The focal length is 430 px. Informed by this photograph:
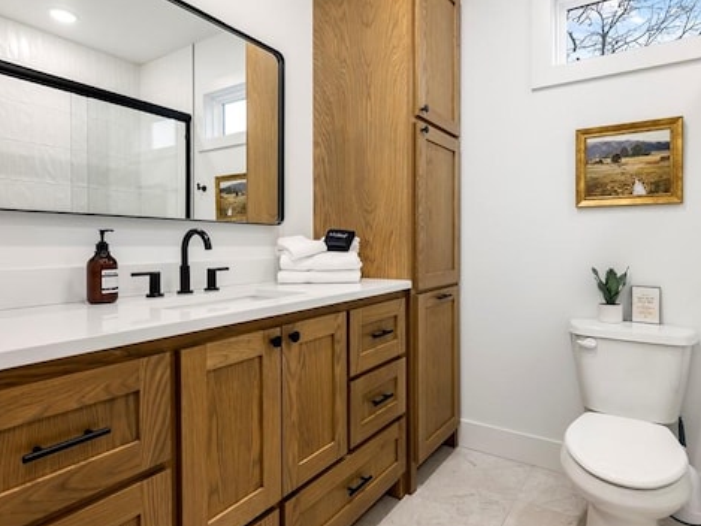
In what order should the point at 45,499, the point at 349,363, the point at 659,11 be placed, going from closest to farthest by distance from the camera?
the point at 45,499 → the point at 349,363 → the point at 659,11

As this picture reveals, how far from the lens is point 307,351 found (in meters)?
1.29

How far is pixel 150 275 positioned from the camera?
144 cm

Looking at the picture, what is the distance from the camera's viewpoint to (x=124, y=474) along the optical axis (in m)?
0.88

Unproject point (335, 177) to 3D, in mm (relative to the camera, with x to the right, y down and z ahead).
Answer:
(-61, -401, 2010)

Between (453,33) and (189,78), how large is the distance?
1284 millimetres

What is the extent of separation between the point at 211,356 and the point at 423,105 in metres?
1.33

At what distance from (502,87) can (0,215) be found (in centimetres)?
197

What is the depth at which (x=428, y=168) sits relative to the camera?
1.87m

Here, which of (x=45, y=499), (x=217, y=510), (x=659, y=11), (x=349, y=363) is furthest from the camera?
(x=659, y=11)

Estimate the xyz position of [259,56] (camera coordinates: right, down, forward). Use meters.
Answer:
(-0.37, -0.87, 1.83)

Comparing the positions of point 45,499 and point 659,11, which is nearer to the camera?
point 45,499

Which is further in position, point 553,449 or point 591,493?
point 553,449

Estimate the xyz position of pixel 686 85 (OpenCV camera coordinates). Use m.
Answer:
(1.34, -0.71, 1.58)

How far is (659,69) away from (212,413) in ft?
6.66

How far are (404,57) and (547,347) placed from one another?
4.73ft

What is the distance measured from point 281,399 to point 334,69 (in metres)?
1.51

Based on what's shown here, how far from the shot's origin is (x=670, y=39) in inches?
66.5

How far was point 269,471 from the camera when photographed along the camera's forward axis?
118 cm

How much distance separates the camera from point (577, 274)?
1.85 m

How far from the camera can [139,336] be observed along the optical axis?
0.88 metres

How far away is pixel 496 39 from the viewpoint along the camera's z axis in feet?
6.65

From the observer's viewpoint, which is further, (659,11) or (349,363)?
(659,11)
